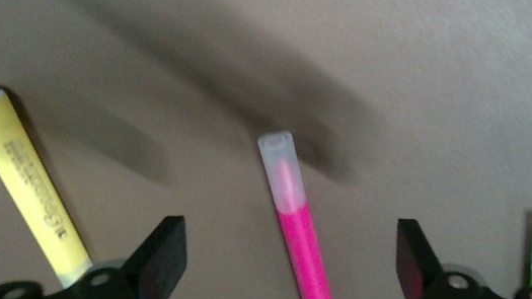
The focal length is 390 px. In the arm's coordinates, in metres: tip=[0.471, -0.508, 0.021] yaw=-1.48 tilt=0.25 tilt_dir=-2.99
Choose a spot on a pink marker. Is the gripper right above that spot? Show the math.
Pink marker: at (298, 240)
Where the gripper would land: (293, 219)
Error right in the picture ≈ 0.002 m
Error up in the picture ≈ -0.012 m
Picture right, in the arm's axes = (cos(yaw), sin(yaw)) = (cos(-1.48), sin(-1.48)) = (0.091, -0.996)
Picture up, in the arm's axes = (-sin(yaw), cos(yaw)) = (0.996, 0.091)
Move = error right · picture right + error up · picture up = 0.002 · (0.091, -0.996) + (-0.012) · (0.996, 0.091) = (-0.012, -0.003) m
Target = tip + move = (0.471, -0.508) + (-0.012, -0.003) = (0.459, -0.511) m
Length of the move = √((-0.012)² + (-0.003)²) = 0.012 m
Lined up (within 0.02 m)? 0.012 < 0.02, so yes
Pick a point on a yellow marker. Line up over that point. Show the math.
Yellow marker: at (34, 195)
Where the gripper would land: (293, 219)
Error right in the picture ≈ -0.115 m
Error up in the picture ≈ 0.016 m
Picture right, in the arm's axes = (cos(yaw), sin(yaw)) = (cos(-1.48), sin(-1.48)) = (0.091, -0.996)
Picture up, in the arm's axes = (-sin(yaw), cos(yaw)) = (0.996, 0.091)
Move = error right · picture right + error up · picture up = -0.115 · (0.091, -0.996) + 0.016 · (0.996, 0.091) = (0.005, 0.116) m
Target = tip + move = (0.471, -0.508) + (0.005, 0.116) = (0.476, -0.392) m
Length of the move = √(0.005² + 0.116²) = 0.116 m
Lined up already (within 0.02 m)? 0.116 ≥ 0.02, so no
